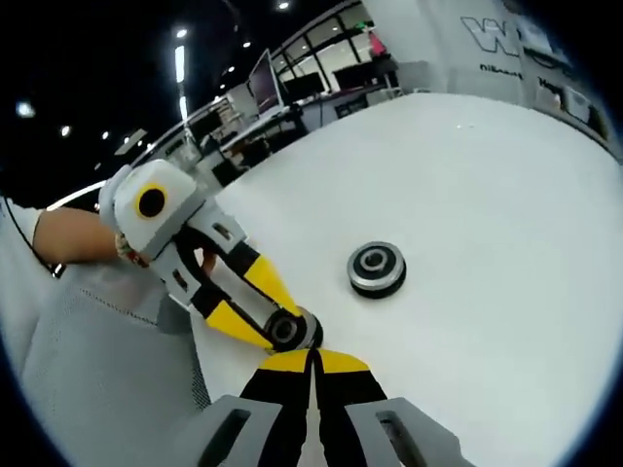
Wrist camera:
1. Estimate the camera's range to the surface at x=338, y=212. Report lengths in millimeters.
Around 233 millimeters.
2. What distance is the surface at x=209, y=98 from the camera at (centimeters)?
Roughly 358.6 centimeters.
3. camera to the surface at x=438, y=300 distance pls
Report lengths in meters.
It's about 0.119 meters away.
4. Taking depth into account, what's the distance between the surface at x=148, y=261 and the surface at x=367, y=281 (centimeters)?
Around 17.1 centimeters.
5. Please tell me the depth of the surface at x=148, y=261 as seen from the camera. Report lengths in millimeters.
It's roughly 127 millimeters from the lens.
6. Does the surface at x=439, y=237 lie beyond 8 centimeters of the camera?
Yes
